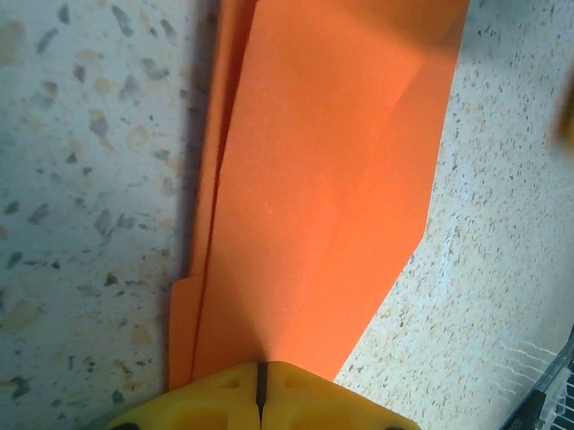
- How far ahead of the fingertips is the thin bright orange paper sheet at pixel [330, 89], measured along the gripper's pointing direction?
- Around 1.9 cm to go.
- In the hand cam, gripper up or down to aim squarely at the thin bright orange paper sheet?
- Up, as the camera sees it.
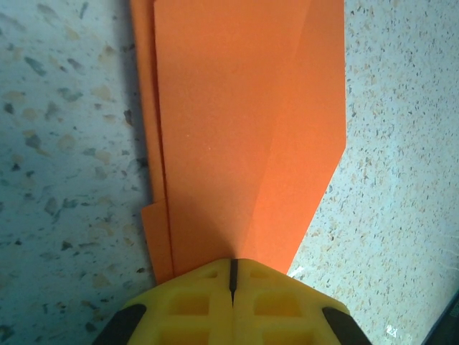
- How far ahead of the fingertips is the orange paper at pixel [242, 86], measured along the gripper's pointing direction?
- Around 2.1 cm to go.
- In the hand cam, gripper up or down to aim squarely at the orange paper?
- Up, as the camera sees it.
